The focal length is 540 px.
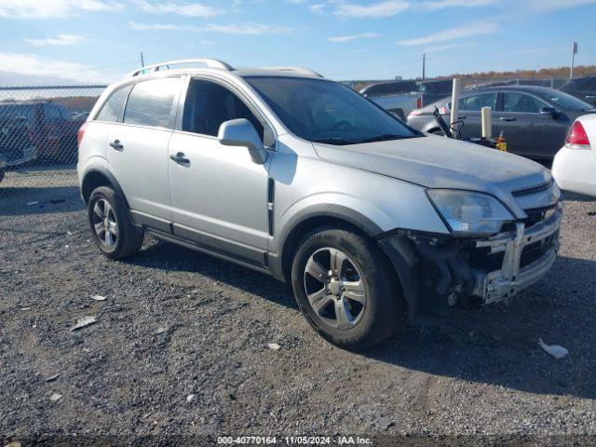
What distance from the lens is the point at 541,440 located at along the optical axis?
8.87 feet

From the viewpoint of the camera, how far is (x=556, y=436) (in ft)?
8.99

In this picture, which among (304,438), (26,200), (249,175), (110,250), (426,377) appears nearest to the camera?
(304,438)

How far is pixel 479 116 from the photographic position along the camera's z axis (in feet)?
32.8

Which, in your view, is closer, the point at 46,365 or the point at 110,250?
the point at 46,365

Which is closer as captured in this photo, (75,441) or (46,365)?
(75,441)

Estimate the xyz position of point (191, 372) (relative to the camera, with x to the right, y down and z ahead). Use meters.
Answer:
(-0.67, 0.94, 3.44)

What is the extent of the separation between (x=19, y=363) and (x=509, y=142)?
8.40 m

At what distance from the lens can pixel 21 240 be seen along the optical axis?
682 centimetres

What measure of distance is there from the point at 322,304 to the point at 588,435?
1.69 meters

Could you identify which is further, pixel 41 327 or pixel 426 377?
pixel 41 327

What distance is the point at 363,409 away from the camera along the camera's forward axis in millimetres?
3025

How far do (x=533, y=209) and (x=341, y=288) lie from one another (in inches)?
51.9

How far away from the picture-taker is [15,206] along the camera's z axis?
930 centimetres

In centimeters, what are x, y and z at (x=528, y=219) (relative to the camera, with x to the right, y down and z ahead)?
(144, -3, 339)

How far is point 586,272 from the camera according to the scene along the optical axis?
489cm

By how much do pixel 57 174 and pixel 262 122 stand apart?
31.8 ft

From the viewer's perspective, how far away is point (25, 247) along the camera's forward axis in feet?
21.3

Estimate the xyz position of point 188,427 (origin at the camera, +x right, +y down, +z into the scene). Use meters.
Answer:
(-0.58, 1.08, 2.89)

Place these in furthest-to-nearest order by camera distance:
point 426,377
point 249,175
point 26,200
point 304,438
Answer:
point 26,200 → point 249,175 → point 426,377 → point 304,438

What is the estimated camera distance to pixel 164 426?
2.91 metres

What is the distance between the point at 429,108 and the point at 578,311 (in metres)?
7.26

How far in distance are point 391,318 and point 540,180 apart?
1.42 m
